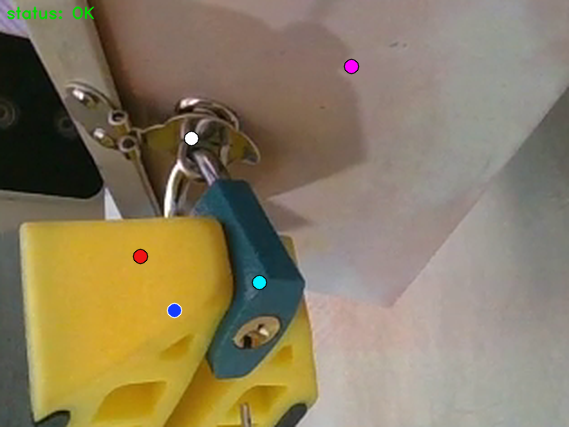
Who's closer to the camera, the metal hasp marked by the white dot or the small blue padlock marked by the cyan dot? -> small blue padlock
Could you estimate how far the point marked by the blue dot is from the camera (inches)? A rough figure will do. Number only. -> 4
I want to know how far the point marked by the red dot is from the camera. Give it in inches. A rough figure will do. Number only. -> 4
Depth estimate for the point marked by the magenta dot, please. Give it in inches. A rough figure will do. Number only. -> 4
